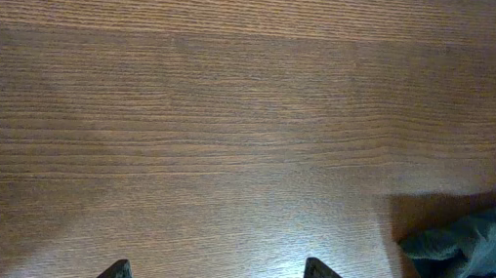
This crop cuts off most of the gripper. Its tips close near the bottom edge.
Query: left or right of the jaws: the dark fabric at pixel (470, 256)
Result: Right
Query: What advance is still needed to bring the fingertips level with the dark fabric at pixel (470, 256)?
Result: Approximately 0.15 meters
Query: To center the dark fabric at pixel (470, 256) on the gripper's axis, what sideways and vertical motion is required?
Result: 0.23 meters to the right, 0.13 meters down
